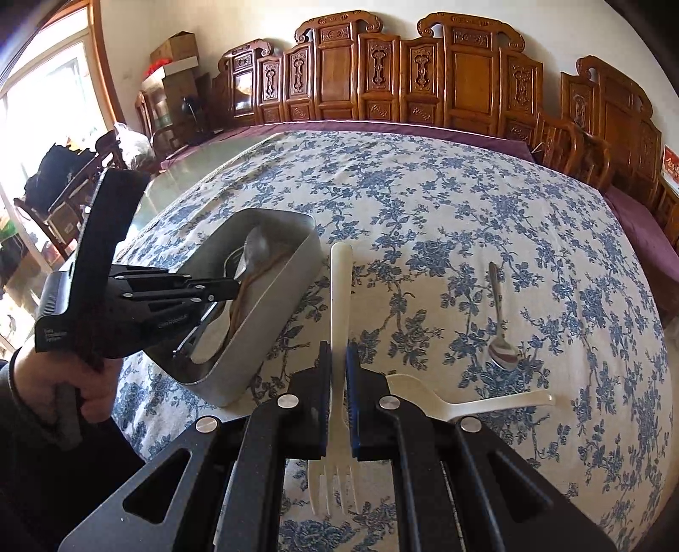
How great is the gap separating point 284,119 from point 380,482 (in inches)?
67.75

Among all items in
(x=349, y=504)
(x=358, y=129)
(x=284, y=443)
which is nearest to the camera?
(x=284, y=443)

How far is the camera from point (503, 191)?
0.378 m

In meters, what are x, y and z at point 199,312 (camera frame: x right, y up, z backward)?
(-0.095, -0.018, -0.161)

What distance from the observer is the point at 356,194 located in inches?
15.42

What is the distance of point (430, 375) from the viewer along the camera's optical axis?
199 mm

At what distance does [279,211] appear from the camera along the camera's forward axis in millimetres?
291

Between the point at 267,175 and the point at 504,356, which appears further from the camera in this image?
the point at 267,175

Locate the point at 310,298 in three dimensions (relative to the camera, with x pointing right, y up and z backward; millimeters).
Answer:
(-29, -12, -269)

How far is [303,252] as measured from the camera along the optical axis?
245 millimetres

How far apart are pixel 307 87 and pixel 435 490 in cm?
165.1

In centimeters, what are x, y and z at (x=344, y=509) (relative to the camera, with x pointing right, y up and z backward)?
(0.5, -15.8, -13.6)

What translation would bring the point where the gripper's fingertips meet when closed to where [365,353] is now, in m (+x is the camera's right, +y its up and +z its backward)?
(0.023, -0.021, -0.094)

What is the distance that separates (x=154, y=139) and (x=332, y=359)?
6.398 feet

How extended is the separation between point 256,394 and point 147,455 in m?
0.141

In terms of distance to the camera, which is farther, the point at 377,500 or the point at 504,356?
the point at 504,356

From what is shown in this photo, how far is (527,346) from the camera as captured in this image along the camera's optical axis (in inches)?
7.78

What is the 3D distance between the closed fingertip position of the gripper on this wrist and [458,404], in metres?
0.114

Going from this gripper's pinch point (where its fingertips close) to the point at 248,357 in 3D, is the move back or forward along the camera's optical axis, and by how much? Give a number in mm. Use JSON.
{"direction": "forward", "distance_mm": 73}

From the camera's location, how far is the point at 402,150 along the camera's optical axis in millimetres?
517

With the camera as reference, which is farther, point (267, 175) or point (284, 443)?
point (267, 175)

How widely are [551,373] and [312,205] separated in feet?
1.258

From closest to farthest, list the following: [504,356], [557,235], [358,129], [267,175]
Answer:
[504,356], [557,235], [267,175], [358,129]

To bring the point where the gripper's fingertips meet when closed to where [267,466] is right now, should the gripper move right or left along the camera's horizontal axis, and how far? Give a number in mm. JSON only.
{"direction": "left", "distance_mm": 17}

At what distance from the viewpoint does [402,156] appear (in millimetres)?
492

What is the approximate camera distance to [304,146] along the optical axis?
1.965 feet

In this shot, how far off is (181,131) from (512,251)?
2005 mm
